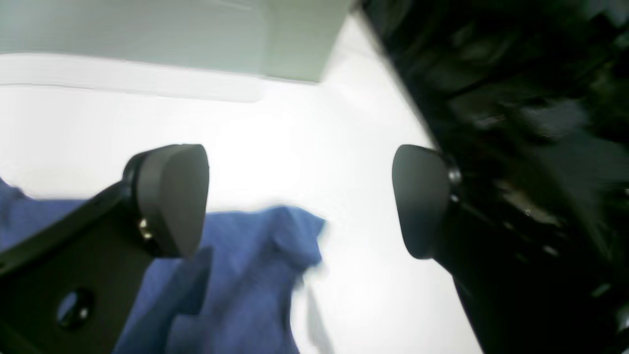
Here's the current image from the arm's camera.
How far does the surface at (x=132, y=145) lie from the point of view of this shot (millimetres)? 277 millimetres
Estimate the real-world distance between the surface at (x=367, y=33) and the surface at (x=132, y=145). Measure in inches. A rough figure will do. 22 inches
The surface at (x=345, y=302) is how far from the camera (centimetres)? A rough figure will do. 25 centimetres
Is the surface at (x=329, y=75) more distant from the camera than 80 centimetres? nope
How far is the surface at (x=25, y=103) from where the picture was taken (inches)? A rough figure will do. 11 inches
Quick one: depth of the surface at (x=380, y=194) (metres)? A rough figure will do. 0.34 metres
